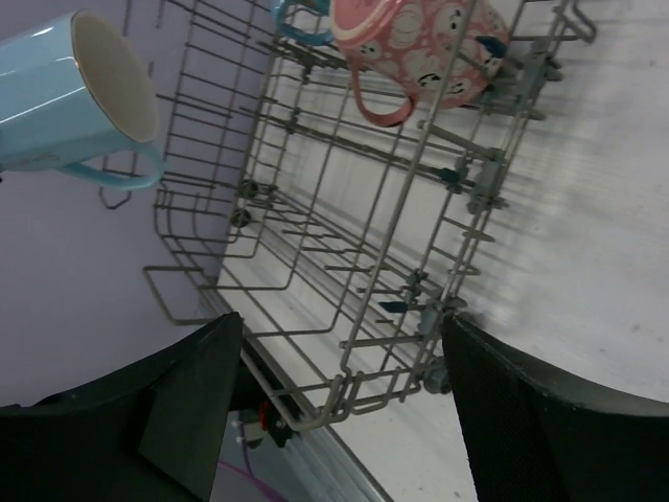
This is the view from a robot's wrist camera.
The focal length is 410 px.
Based on the image, should the gripper go right or left to line up with the pink mug at pixel (402, 39)? right
If the blue mug at pixel (77, 98) stays put, which way does the pink mug at pixel (402, 39) go to reach it, right or left? left
Tell me whether the rack at pixel (347, 220) has to head closer to the camera or farther from the camera to reach the blue mug at pixel (77, 98). closer
Someone wants to drag the rack at pixel (347, 220) to the blue mug at pixel (77, 98). Do they drag it right or left in the picture? left
Which is it for the pink mug at pixel (402, 39) to reach the rack at pixel (347, 220): farther from the camera, or closer to it? farther
For the blue mug at pixel (77, 98) to reach the rack at pixel (347, 220), which vertical direction in the image does it need to move? down
